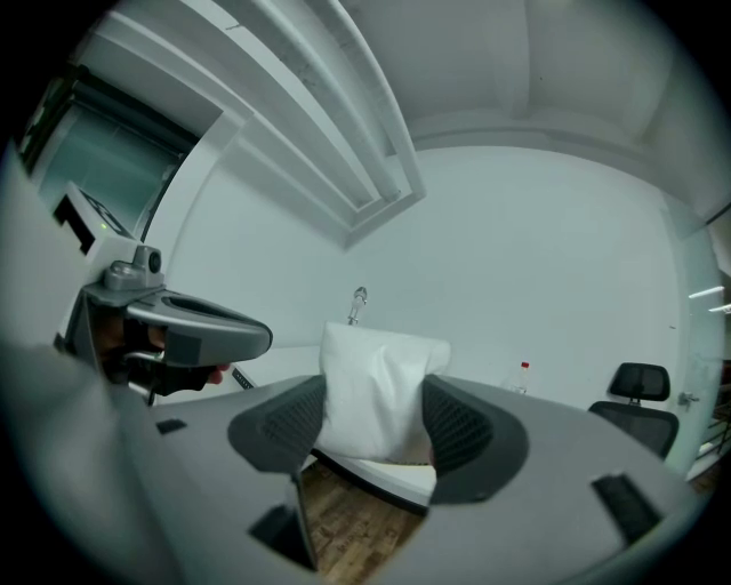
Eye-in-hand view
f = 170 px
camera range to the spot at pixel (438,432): 8 cm
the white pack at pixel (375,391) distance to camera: 10 cm
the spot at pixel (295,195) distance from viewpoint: 85 cm
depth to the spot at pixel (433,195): 101 cm
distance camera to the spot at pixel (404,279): 98 cm
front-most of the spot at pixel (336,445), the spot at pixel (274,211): the spot at pixel (336,445)
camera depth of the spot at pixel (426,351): 11 cm
